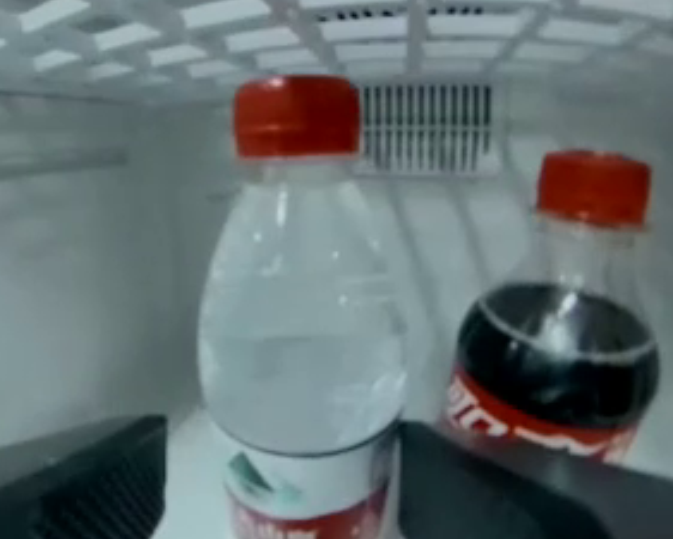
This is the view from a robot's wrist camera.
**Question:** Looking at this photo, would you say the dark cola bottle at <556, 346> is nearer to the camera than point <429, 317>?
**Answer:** Yes

